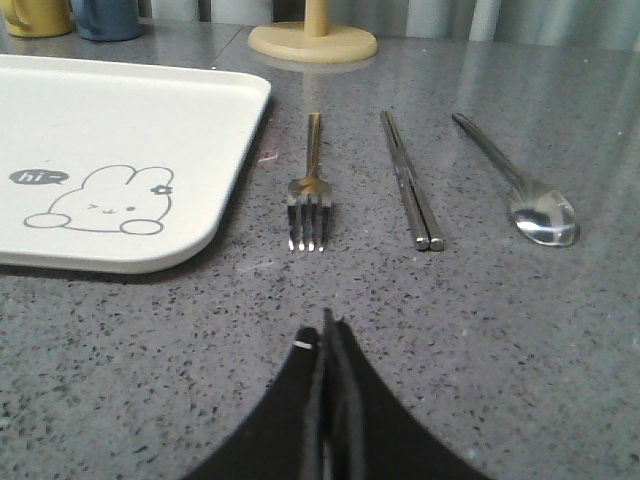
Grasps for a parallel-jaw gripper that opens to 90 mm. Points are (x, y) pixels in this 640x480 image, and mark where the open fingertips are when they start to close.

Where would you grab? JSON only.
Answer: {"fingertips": [[266, 210], [349, 215]]}

